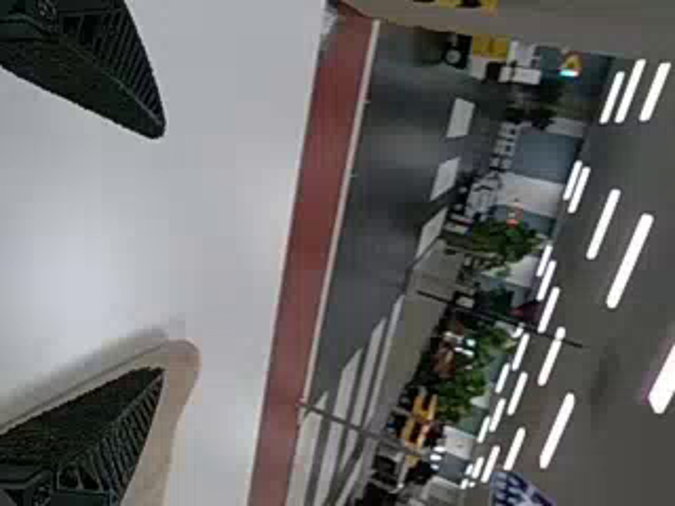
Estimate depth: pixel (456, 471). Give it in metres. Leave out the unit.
10.3
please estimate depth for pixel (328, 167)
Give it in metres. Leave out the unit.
3.0
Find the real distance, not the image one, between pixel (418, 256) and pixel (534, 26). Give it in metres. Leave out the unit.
5.2
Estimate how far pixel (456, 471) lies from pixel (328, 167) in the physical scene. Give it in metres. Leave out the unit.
9.6
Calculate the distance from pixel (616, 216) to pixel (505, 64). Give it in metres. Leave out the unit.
3.9
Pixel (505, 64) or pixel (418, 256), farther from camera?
pixel (418, 256)
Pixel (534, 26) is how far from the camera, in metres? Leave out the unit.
2.0
